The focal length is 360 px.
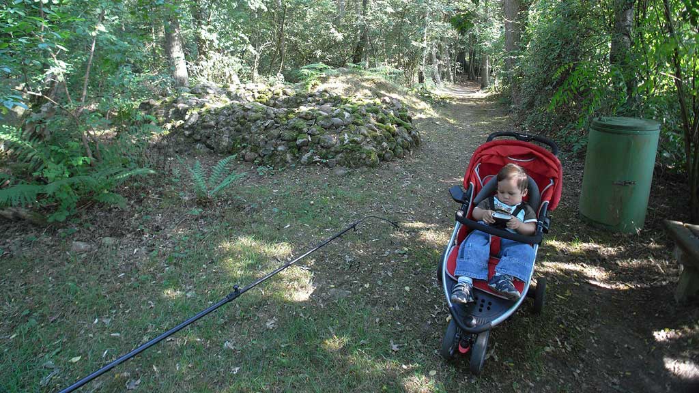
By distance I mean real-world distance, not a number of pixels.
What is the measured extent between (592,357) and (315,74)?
1043cm

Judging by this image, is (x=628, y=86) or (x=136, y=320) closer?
(x=136, y=320)

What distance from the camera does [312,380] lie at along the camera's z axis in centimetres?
280

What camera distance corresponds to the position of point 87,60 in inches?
181

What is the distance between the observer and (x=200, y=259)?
13.8 ft

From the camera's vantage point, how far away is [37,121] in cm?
472

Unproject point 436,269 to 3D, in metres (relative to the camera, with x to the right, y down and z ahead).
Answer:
(1.00, 0.83, 4.18)

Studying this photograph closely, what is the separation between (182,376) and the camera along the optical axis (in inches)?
111

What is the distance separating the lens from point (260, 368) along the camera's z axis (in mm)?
2898

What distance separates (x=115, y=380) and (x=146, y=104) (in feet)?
24.1

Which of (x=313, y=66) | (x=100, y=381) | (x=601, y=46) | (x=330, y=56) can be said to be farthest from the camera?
(x=330, y=56)

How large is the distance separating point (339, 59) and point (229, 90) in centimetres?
808

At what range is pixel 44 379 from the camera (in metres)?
2.78

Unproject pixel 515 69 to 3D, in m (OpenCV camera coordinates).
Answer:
(5.61, -4.30, 12.30)

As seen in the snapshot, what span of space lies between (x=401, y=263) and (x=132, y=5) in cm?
540

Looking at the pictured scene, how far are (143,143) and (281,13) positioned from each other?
31.2ft

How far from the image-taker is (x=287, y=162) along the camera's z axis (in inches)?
269

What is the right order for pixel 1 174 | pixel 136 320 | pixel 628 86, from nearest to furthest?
pixel 136 320, pixel 1 174, pixel 628 86

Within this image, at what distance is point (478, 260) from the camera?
298cm

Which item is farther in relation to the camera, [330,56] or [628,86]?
[330,56]

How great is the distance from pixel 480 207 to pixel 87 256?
4.23m

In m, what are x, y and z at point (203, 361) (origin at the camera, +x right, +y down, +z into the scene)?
(-1.18, 1.34, 2.95)

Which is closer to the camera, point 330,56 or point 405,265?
point 405,265
